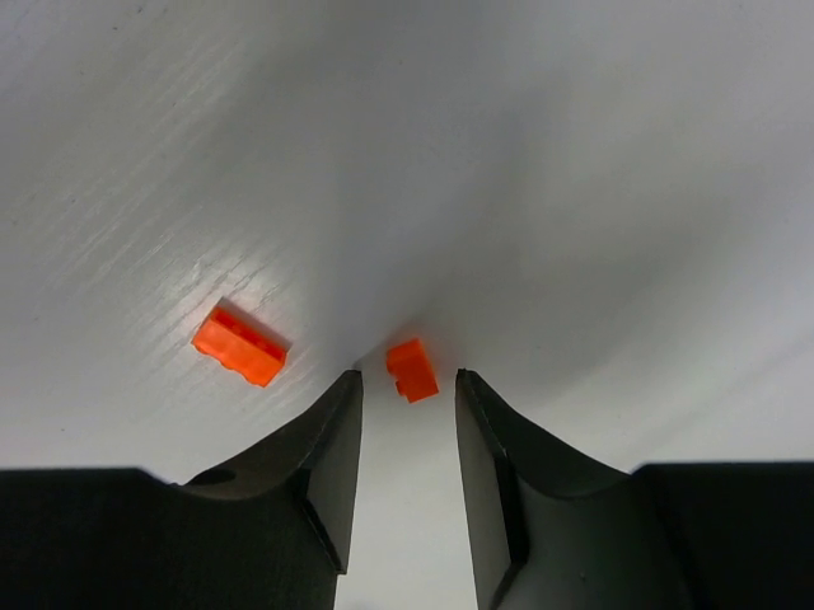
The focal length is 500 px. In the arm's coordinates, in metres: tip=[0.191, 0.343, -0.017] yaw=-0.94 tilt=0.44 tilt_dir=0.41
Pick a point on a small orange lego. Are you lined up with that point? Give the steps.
Small orange lego: at (408, 362)
Spot straight below the gripper: (406, 383)
Error right in the image ~ 0.001 m
Error up in the image ~ 0.007 m
Image right, in the arm's axes = (cos(yaw), sin(yaw)) = (cos(-0.94), sin(-0.94)) = (0.590, -0.808)
Image up, in the arm's axes = (-sin(yaw), cos(yaw)) = (0.808, 0.590)
Move = error right * image right + error up * image up = 0.001 * (0.590, -0.808) + 0.007 * (0.808, 0.590) = (0.006, 0.003) m
New position = tip + move = (0.191, 0.343) + (0.006, 0.003) = (0.197, 0.346) m
Length of the move = sqrt(0.006**2 + 0.003**2) = 0.007 m
Lined up (within 0.02 m)? 0.007 < 0.02, so yes
